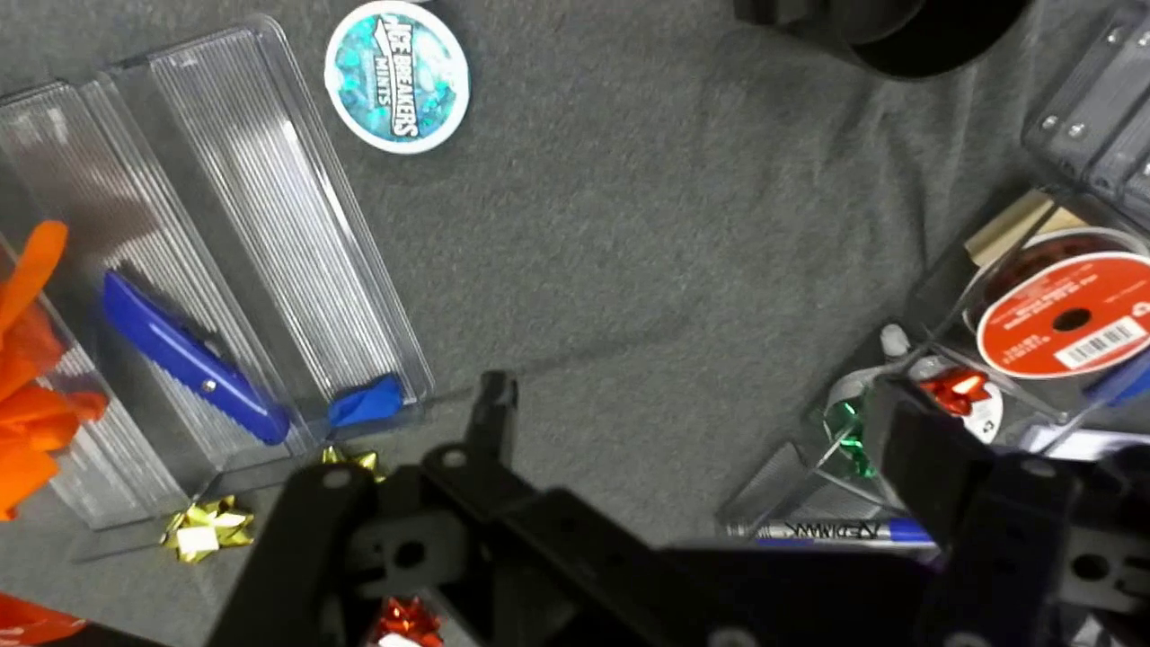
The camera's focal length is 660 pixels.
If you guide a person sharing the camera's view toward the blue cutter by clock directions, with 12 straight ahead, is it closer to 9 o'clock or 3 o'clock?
9 o'clock
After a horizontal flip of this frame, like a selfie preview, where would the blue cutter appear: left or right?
Right
